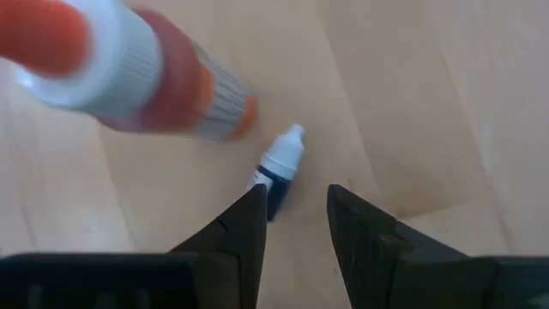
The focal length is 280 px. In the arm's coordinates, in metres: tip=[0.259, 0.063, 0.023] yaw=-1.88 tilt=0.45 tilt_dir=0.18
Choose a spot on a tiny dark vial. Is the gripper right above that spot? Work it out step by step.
Tiny dark vial: pixel (276, 168)
Going straight down, the gripper lands at: (310, 192)
Error right in the picture ~ -0.013 m
Error up in the picture ~ 0.013 m
Picture right, in the arm's axes = (cos(yaw), sin(yaw)) = (cos(-1.88), sin(-1.88)) = (-0.304, -0.953)
Picture up, in the arm's axes = (-sin(yaw), cos(yaw)) = (0.953, -0.304)
Move = error right * picture right + error up * picture up = -0.013 * (-0.304, -0.953) + 0.013 * (0.953, -0.304) = (0.016, 0.008) m
Goal = tip + move = (0.259, 0.063) + (0.016, 0.008) = (0.275, 0.071) m
Length of the move = sqrt(0.016**2 + 0.008**2) = 0.018 m
Lined up (within 0.02 m)? 0.018 < 0.02, so yes
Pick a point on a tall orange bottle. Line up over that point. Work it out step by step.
Tall orange bottle: pixel (129, 79)
Going straight down, the gripper lands at: (310, 192)
Error right in the picture ~ -0.032 m
Error up in the picture ~ 0.034 m
Picture right, in the arm's axes = (cos(yaw), sin(yaw)) = (cos(-1.88), sin(-1.88)) = (-0.304, -0.953)
Picture up, in the arm's axes = (-sin(yaw), cos(yaw)) = (0.953, -0.304)
Move = error right * picture right + error up * picture up = -0.032 * (-0.304, -0.953) + 0.034 * (0.953, -0.304) = (0.042, 0.020) m
Goal = tip + move = (0.259, 0.063) + (0.042, 0.020) = (0.301, 0.083) m
Length of the move = sqrt(0.042**2 + 0.020**2) = 0.047 m
Lined up already (within 0.02 m)? 0.047 >= 0.02, so no
